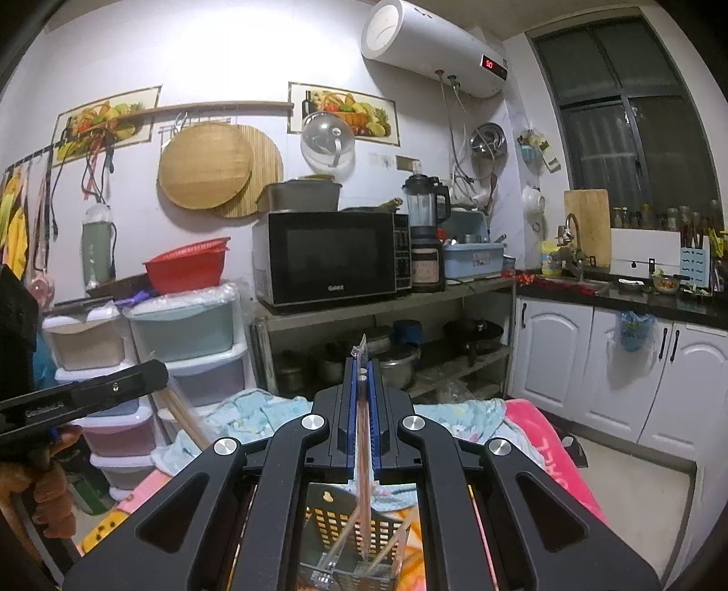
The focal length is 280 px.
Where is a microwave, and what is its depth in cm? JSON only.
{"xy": [309, 257], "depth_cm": 75.7}
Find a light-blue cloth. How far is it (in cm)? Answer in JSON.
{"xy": [251, 415], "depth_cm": 56.1}
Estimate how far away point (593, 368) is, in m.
0.896
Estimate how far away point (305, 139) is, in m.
1.047
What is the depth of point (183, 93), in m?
0.750
